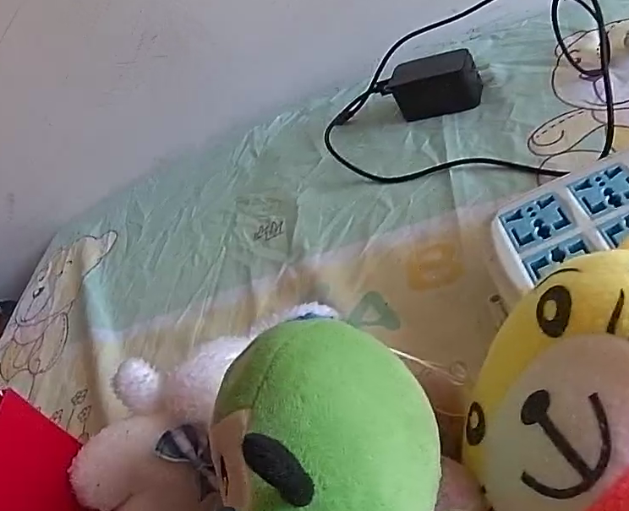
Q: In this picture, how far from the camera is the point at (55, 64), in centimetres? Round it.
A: It's about 64 cm away.
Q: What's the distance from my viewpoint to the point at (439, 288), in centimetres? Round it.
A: Maybe 36 cm.
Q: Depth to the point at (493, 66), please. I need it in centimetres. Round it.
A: The depth is 51 cm.
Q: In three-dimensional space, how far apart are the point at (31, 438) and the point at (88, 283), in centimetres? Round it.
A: Estimated: 34 cm.
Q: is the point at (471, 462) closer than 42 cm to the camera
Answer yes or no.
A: Yes
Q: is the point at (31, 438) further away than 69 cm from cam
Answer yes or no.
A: No
